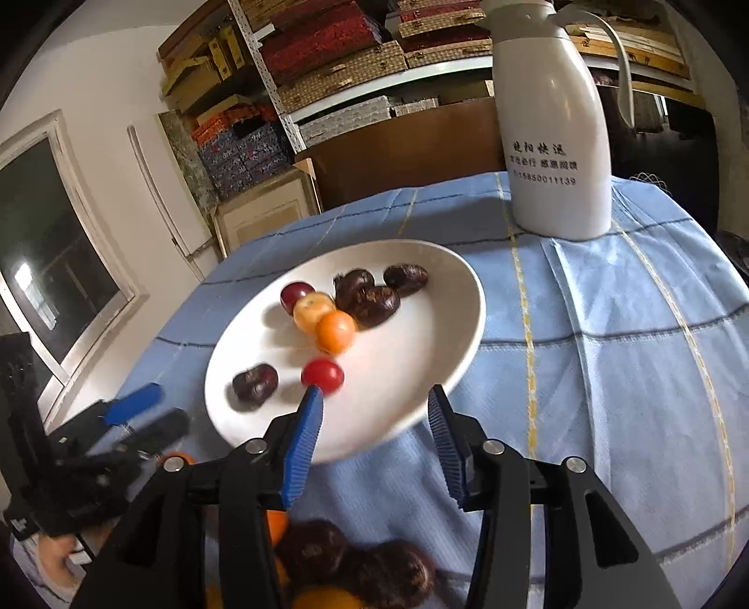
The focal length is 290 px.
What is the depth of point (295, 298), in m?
0.28
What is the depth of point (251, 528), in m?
0.05
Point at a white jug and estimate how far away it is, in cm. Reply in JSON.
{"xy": [552, 123], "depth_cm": 19.7}
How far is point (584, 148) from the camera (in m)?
0.20
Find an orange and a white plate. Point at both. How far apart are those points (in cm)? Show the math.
Orange: at (336, 328), depth ≈ 22.6 cm
White plate: at (427, 343), depth ≈ 22.1 cm
Offset across the image ≈ 7.2 cm
Depth offset = 22.6 − 22.1 = 0.5 cm
Total distance = √(offset across the image² + depth offset²) = √(7.2² + 0.5²) = 7.2 cm
